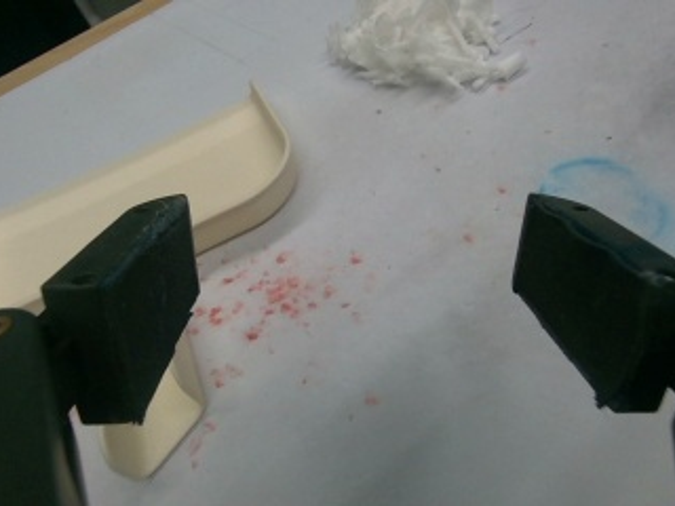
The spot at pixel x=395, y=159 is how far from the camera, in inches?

8.6 inches

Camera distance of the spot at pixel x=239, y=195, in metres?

0.225 metres

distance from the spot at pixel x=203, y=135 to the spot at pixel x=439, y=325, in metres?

0.177 metres

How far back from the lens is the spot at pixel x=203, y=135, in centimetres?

26.2 centimetres

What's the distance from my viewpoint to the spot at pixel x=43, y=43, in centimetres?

143.9 centimetres

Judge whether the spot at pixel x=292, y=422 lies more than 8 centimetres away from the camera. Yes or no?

Yes

